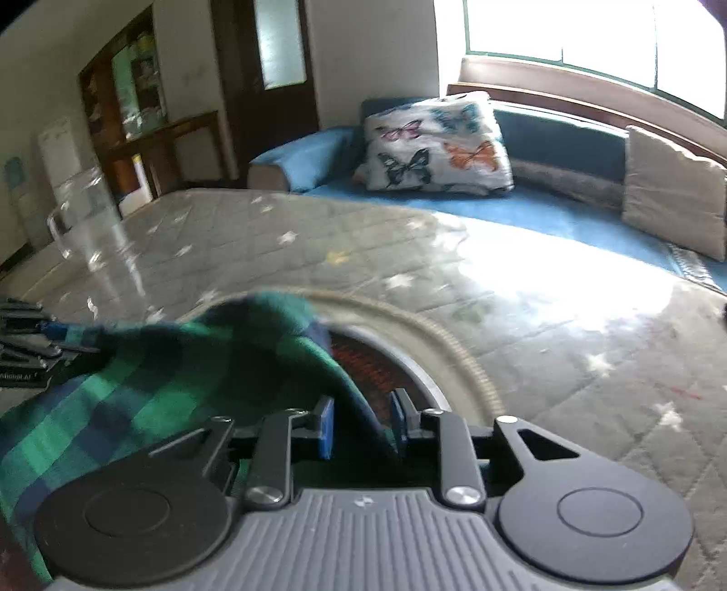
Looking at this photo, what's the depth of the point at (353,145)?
62.9 in
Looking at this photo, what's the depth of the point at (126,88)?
110.4 in
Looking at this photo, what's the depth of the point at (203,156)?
97.3 in
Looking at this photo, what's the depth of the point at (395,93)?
62.3 in
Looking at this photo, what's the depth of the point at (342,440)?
5.8 in
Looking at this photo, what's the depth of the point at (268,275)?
12.5 in
